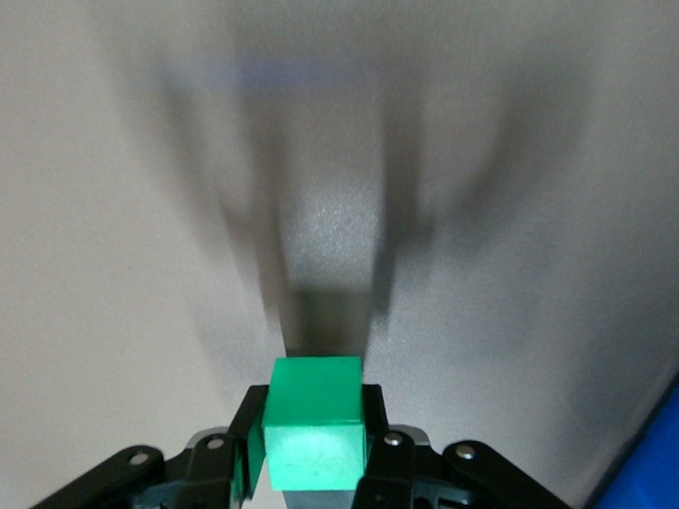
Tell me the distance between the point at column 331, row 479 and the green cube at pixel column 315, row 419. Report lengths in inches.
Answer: 1.0 in
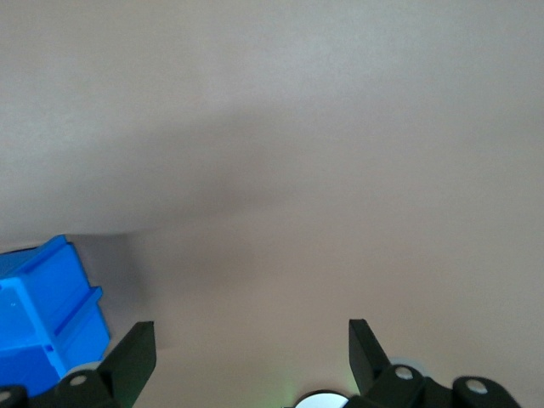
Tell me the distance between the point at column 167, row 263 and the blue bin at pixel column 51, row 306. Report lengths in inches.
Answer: 7.4 in
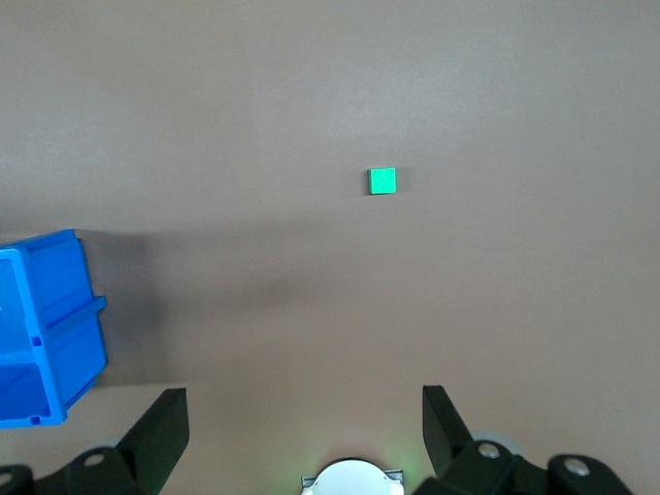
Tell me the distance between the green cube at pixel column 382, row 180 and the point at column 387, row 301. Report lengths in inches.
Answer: 7.9 in
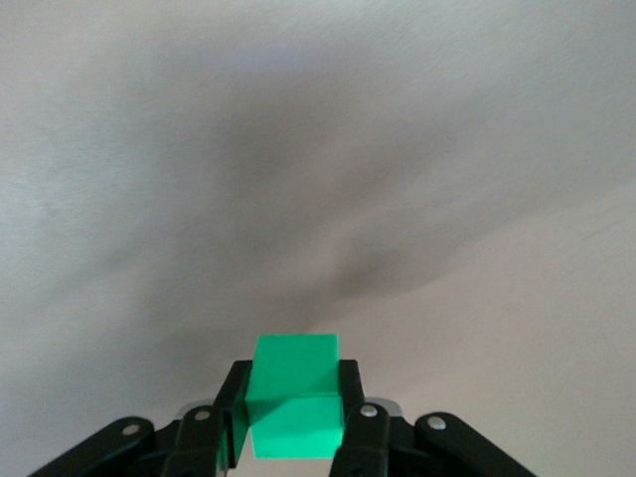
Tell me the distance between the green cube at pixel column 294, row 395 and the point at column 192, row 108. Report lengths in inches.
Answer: 5.1 in
